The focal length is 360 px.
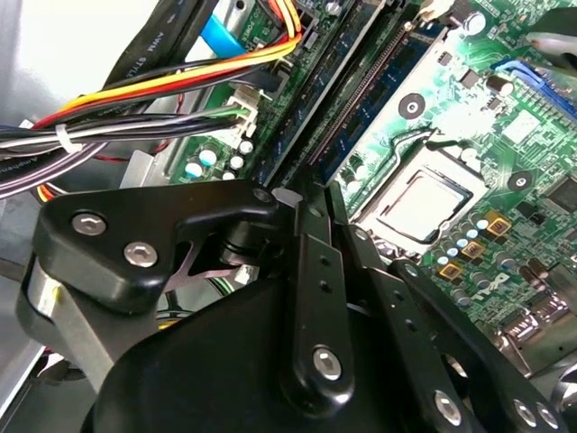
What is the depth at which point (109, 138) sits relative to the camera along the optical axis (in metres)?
0.110

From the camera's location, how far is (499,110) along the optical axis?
0.162m

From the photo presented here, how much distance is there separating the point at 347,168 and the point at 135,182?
10.8cm

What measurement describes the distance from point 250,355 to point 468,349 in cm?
6.4

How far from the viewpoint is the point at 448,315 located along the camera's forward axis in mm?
106

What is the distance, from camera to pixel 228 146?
0.165m

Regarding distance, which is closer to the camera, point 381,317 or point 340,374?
point 340,374

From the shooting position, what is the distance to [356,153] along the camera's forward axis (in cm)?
17.1

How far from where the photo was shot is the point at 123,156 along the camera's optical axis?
7.29 inches

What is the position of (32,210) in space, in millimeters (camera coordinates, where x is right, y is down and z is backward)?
(-116, -1, -161)

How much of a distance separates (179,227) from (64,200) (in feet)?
0.084

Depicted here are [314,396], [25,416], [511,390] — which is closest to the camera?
[314,396]

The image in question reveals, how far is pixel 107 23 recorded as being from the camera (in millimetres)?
157

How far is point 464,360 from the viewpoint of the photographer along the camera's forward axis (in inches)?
3.84

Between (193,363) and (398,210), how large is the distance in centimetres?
14.5

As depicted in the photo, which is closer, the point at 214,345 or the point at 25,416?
the point at 214,345

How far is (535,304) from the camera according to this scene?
0.754 feet

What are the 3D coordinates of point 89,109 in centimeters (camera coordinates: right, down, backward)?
(-5.9, -3.1, -10.6)

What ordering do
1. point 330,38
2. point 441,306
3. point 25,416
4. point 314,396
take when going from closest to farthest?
point 314,396
point 441,306
point 330,38
point 25,416

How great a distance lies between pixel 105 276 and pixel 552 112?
193mm

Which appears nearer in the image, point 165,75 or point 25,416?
point 165,75

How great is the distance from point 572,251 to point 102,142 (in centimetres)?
25.2

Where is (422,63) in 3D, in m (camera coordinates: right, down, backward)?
(0.057, -0.063, -0.149)
